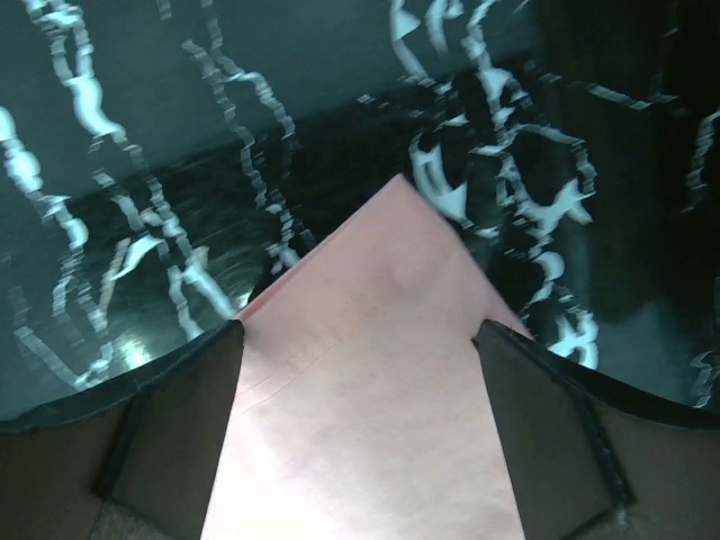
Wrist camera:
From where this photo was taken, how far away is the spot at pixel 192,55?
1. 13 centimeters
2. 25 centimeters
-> 1
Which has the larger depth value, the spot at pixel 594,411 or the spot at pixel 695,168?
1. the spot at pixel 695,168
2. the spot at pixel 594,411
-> 1
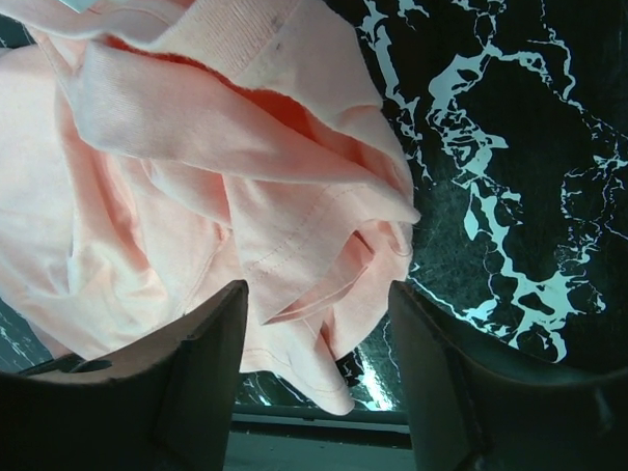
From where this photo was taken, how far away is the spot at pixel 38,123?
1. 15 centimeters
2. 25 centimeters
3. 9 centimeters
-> 2
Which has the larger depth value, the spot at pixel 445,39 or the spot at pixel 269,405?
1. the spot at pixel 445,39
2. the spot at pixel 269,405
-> 2
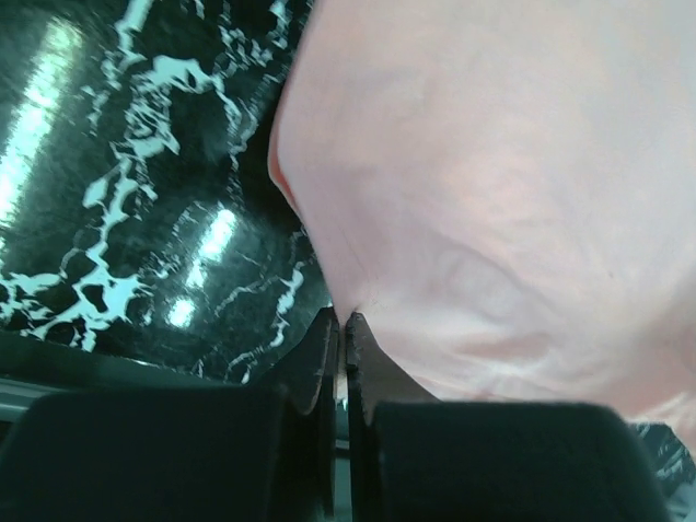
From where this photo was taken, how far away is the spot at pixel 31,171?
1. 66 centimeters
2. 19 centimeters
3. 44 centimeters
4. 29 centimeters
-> 2
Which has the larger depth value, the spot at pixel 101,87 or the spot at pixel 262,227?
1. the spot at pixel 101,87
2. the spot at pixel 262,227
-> 2
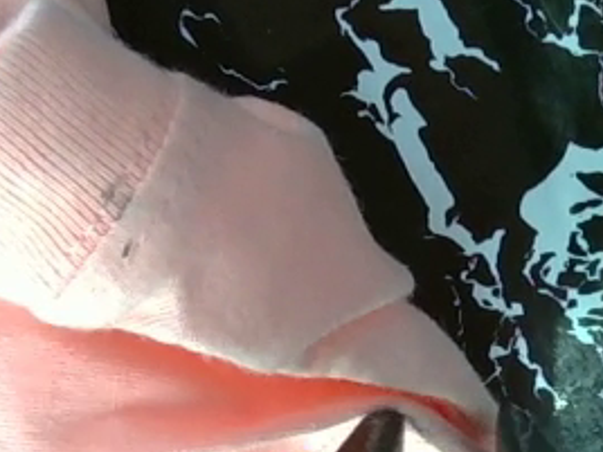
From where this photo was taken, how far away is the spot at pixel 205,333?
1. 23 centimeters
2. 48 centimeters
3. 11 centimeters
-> 3
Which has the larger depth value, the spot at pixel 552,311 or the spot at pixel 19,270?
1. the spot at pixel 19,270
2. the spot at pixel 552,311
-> 2
